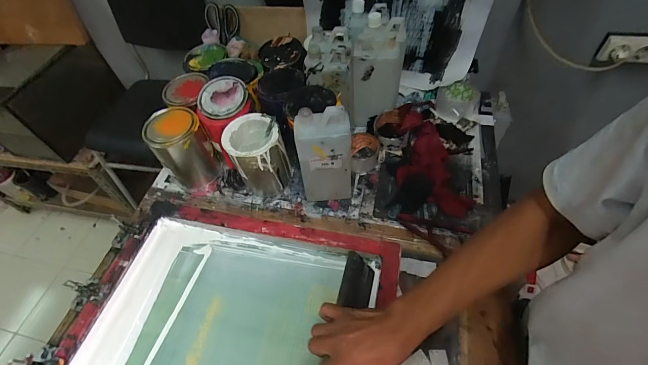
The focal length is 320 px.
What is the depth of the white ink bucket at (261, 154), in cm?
67.0
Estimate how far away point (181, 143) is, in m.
0.646
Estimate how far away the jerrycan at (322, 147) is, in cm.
59.2
